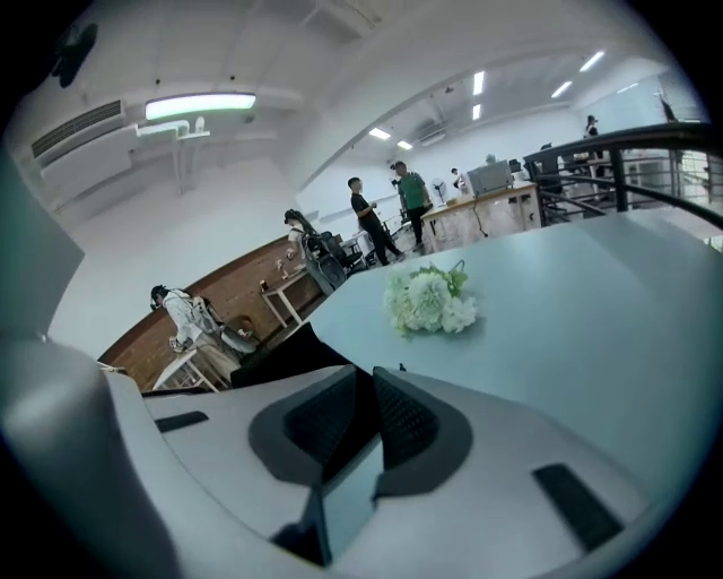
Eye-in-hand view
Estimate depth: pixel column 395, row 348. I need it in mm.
279 mm
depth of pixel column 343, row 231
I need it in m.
4.13 m
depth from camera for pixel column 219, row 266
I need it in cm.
209 cm
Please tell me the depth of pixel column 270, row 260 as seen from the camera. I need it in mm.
2733 mm
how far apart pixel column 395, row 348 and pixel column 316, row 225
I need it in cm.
365 cm
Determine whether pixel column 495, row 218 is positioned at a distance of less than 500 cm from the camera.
yes
